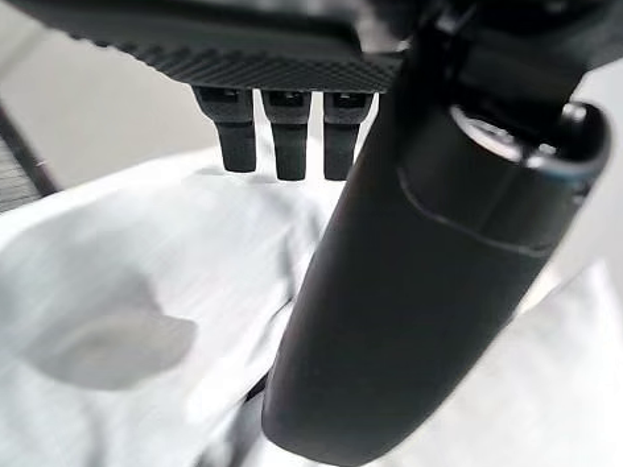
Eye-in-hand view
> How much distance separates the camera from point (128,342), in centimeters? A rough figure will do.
approximately 17 centimeters
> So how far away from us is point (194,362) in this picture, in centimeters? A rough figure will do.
approximately 18 centimeters
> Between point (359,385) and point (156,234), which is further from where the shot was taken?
point (156,234)
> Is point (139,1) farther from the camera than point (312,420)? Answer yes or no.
no
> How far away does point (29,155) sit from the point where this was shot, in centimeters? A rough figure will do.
approximately 77 centimeters
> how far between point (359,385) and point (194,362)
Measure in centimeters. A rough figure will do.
approximately 14 centimeters
